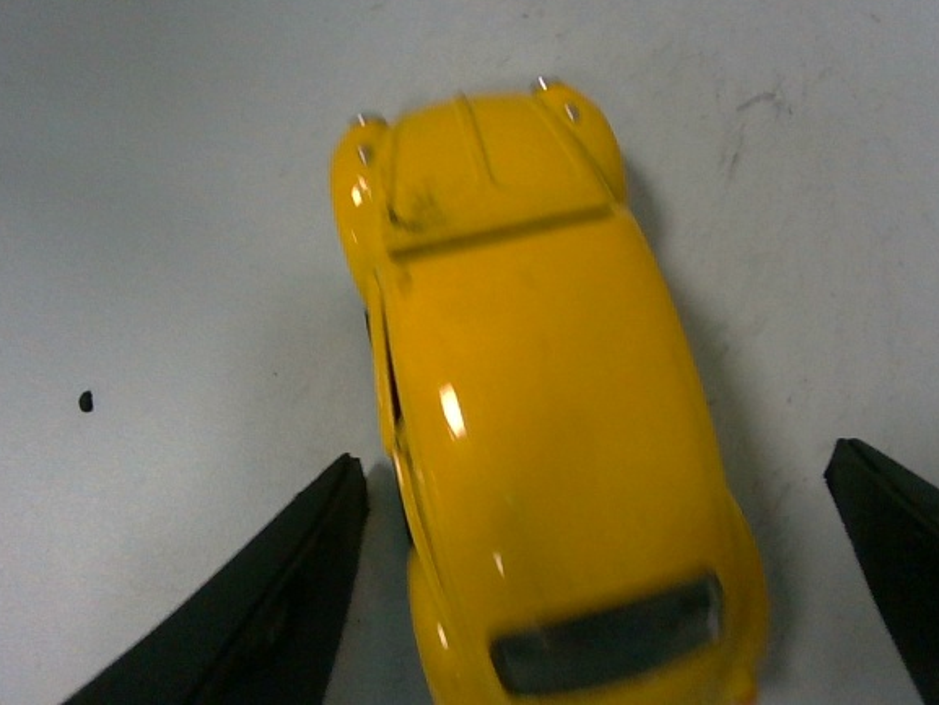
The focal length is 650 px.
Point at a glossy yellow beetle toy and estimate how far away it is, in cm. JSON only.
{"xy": [541, 412], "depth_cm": 8.0}
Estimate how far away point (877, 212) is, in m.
0.133
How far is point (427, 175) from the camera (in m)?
0.094
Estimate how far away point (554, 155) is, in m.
0.097
